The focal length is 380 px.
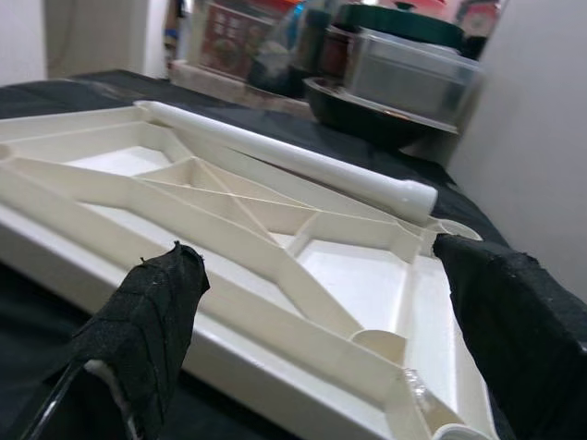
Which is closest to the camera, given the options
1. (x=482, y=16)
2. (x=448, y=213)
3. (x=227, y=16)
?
(x=448, y=213)

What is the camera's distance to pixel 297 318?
193 mm

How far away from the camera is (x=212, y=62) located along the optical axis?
3.560ft

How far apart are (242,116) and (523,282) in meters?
0.687

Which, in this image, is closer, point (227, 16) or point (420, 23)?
point (420, 23)

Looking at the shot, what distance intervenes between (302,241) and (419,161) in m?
0.563

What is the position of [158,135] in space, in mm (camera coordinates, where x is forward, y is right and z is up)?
(437, -156, 97)

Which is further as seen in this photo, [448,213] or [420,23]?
[420,23]

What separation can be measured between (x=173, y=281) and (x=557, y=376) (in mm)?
74

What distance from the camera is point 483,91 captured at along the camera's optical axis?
0.741 metres

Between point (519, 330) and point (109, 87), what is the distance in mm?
699

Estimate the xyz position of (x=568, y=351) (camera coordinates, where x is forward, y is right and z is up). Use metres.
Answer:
(0.060, 0.045, -0.021)

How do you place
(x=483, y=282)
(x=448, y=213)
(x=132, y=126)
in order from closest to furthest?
(x=483, y=282) → (x=132, y=126) → (x=448, y=213)

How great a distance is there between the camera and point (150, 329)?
0.232ft

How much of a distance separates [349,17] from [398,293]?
731 millimetres

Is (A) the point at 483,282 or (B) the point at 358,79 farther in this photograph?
(B) the point at 358,79

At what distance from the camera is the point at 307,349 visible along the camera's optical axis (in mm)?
190

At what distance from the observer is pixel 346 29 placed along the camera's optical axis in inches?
34.12

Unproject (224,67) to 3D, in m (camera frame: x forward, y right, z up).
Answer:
(1.086, -0.198, 0.440)

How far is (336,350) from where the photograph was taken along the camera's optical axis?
18.7 centimetres

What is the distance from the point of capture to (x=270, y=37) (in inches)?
40.42

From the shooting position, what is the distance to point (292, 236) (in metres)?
0.331

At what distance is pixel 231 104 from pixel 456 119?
0.476 meters
